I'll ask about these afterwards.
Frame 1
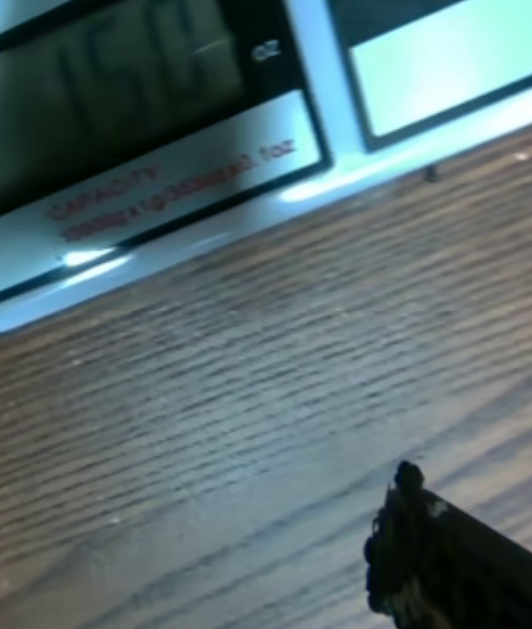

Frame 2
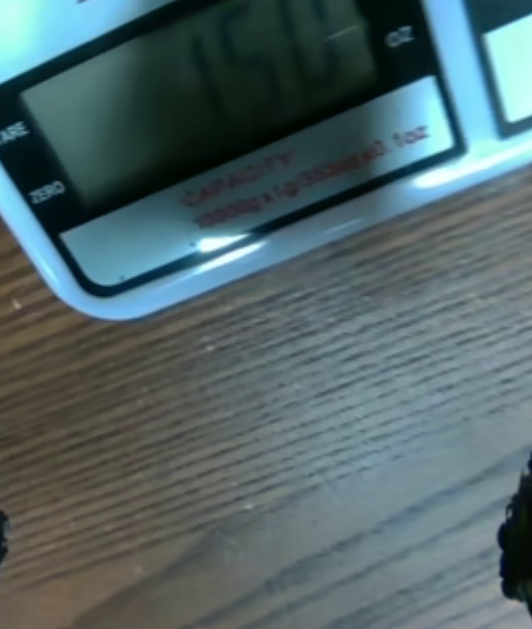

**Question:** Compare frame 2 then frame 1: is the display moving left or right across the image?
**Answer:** left

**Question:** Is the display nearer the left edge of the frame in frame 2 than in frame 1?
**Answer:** no

